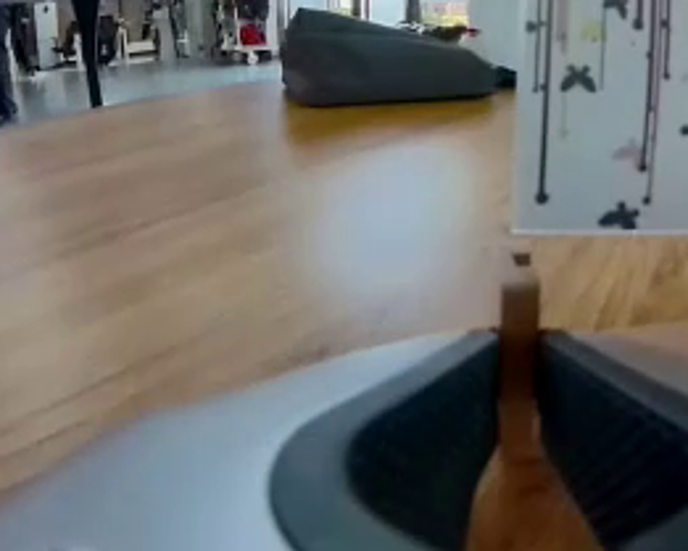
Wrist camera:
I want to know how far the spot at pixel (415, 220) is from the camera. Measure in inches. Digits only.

9.9

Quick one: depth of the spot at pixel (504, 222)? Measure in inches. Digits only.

9.3

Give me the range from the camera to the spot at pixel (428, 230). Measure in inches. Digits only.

9.5

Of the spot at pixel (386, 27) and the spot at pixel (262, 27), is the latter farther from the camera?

yes

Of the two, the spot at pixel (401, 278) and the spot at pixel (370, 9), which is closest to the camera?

spot at pixel (401, 278)

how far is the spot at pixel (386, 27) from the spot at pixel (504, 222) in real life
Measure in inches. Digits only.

16.2

